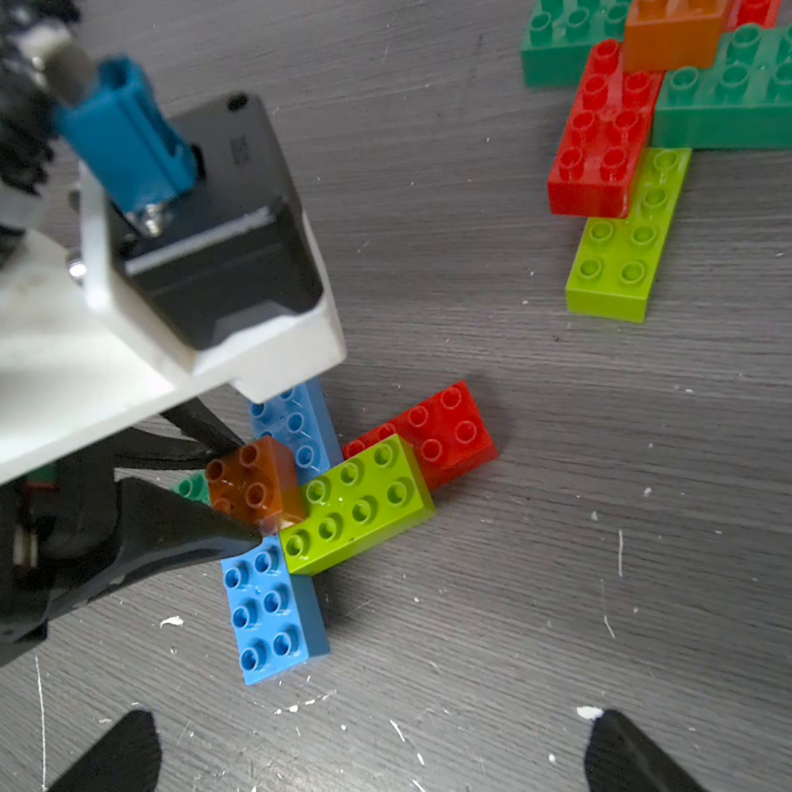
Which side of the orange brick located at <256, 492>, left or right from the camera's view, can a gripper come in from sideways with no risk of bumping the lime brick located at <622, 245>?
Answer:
left
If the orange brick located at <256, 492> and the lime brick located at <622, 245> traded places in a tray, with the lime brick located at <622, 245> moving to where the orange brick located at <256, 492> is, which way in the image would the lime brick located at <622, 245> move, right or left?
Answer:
left
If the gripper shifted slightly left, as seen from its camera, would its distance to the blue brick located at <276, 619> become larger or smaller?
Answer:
smaller
